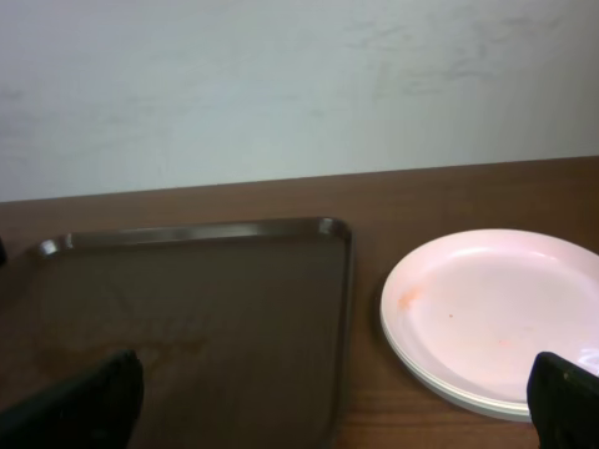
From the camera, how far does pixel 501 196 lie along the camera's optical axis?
19.27 inches

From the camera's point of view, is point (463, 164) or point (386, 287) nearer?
point (386, 287)

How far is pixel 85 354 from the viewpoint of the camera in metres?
0.365

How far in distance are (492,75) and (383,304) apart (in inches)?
14.95

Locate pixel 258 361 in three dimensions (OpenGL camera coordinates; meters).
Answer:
(-0.031, -0.108, -0.324)

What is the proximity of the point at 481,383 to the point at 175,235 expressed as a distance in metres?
0.388

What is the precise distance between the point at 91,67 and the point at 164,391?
0.488 meters

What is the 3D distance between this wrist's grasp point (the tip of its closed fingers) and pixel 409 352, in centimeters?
21.2

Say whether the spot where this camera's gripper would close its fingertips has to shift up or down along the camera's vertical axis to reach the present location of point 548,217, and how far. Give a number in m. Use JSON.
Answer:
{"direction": "up", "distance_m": 0.042}

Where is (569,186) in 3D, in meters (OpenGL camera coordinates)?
(0.343, 0.048, -0.484)

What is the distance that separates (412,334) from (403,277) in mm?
56

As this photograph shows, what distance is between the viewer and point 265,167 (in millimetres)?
635

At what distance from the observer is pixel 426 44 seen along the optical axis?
513 millimetres

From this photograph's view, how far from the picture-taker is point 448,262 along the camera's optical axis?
360 mm

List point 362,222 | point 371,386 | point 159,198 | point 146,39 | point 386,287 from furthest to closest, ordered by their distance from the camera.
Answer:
point 159,198 > point 146,39 > point 362,222 > point 386,287 > point 371,386

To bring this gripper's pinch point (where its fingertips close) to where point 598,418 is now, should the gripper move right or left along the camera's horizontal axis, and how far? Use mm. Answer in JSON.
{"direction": "right", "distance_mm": 45}

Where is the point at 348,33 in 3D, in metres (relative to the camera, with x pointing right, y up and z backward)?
(0.065, 0.250, -0.522)

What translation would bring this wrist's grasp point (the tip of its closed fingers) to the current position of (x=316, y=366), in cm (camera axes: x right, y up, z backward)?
(0.6, -7.4, -21.5)

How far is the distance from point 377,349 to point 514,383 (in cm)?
9.9

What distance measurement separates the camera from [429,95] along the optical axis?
0.544m

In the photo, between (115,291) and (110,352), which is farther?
(115,291)

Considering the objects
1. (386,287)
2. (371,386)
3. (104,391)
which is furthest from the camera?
(386,287)

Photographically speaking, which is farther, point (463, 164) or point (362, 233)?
point (463, 164)

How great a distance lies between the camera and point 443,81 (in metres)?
0.532

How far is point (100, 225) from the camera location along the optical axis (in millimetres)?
594

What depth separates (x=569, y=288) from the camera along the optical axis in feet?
1.017

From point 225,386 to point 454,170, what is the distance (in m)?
0.439
